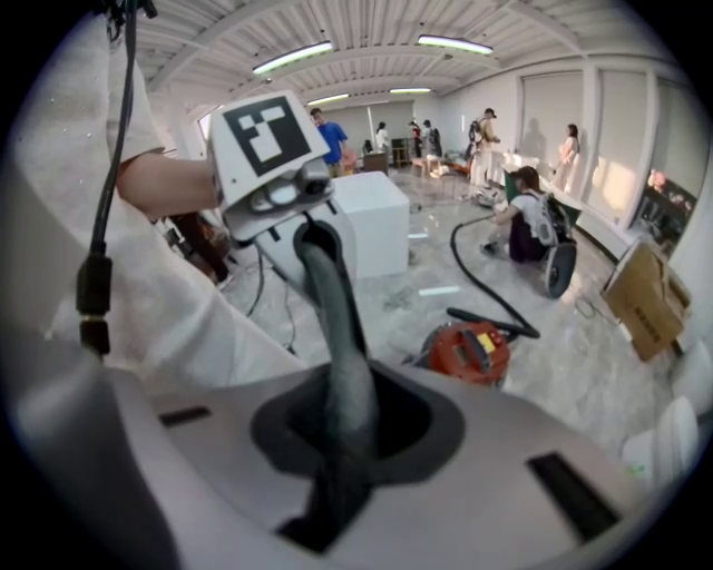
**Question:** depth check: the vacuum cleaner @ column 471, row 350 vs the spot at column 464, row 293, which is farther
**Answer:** Farther: the spot at column 464, row 293

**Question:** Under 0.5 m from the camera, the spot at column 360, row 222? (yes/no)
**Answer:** No.

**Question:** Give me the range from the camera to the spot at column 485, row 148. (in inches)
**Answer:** Roughly 106.0 in.

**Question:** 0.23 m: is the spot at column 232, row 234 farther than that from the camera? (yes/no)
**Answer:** No.

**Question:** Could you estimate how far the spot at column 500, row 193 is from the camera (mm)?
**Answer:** The spot at column 500, row 193 sits about 1990 mm away.

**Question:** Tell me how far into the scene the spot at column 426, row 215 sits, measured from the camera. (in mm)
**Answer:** The spot at column 426, row 215 sits about 2113 mm away.

